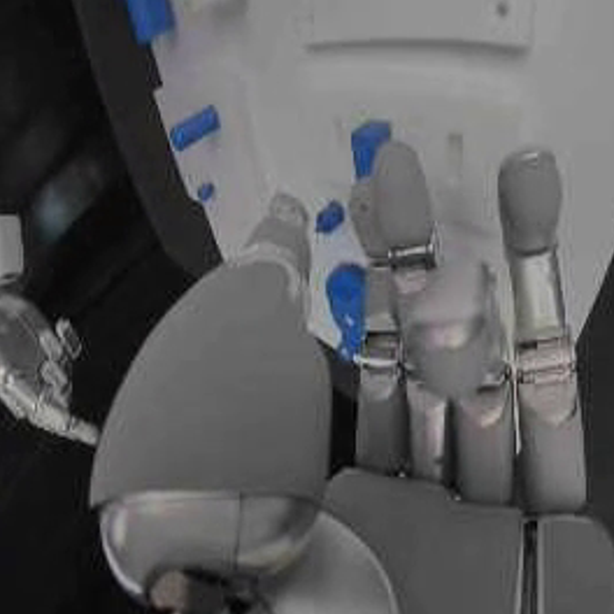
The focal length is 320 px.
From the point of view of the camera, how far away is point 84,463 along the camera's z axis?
75.6 cm

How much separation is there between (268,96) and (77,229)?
1363 mm

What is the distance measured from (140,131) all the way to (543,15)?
1.612 feet

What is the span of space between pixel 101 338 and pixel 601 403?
1.367m

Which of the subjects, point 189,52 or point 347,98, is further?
point 189,52

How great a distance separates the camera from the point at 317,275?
0.874ft

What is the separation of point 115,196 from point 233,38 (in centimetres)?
134.3

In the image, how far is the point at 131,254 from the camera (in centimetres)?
138.3

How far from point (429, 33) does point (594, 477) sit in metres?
0.275

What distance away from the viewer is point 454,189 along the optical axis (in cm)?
12.6

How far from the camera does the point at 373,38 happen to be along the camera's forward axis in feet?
0.369

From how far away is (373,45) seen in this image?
122mm

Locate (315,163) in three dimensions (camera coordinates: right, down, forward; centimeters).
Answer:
(0.4, -6.8, 18.1)

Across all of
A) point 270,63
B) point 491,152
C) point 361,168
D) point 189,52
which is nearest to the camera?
point 491,152

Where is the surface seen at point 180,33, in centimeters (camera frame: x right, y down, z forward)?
(-11.2, -17.7, 21.6)

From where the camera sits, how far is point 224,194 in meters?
0.277

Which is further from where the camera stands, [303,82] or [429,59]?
[303,82]

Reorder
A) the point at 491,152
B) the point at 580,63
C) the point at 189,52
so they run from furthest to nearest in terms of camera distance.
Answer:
1. the point at 189,52
2. the point at 491,152
3. the point at 580,63

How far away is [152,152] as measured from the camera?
421 mm

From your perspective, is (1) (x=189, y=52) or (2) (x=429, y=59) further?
(1) (x=189, y=52)

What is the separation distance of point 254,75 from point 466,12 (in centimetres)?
14.2

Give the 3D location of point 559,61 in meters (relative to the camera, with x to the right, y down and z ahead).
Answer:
(0.086, -0.070, 0.074)

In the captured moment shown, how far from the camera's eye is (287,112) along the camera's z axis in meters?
0.184
